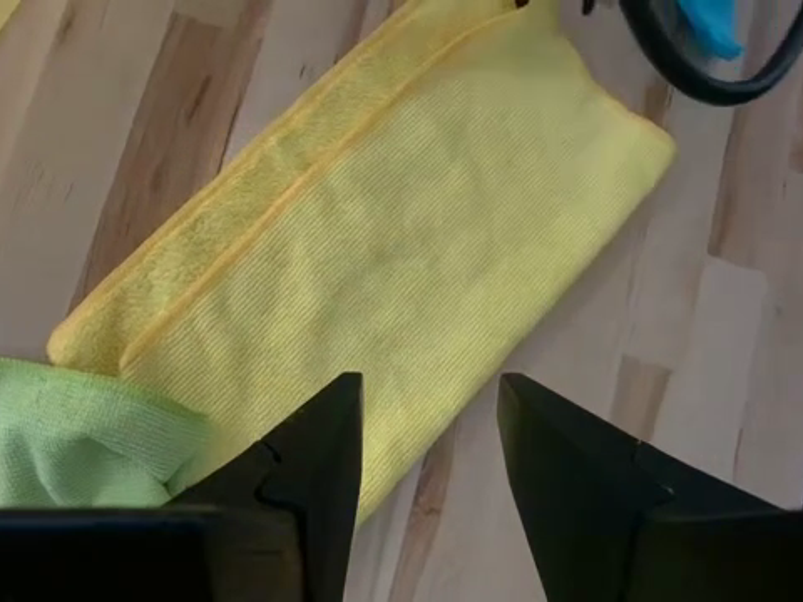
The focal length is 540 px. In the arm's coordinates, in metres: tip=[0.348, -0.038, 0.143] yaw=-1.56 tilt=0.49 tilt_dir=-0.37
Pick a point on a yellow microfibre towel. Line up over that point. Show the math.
Yellow microfibre towel: pixel (417, 236)
Spot straight below the gripper: (349, 378)
Offset right in the image: about 0.034 m
Offset up in the image: about 0.071 m
Image right, in the arm's axes = (cos(yaw), sin(yaw)) = (cos(-1.56), sin(-1.56)) = (0.011, -1.000)
Image up, in the arm's axes = (-sin(yaw), cos(yaw)) = (1.000, 0.011)
Move = offset right * image right + offset up * image up = 0.034 * (0.011, -1.000) + 0.071 * (1.000, 0.011) = (0.071, -0.033) m
Goal = tip + move = (0.348, -0.038) + (0.071, -0.033) = (0.419, -0.071) m
Distance to move = sqrt(0.071^2 + (-0.033)^2) = 0.078 m
Already lined up (within 0.02 m)? 0.078 >= 0.02, so no
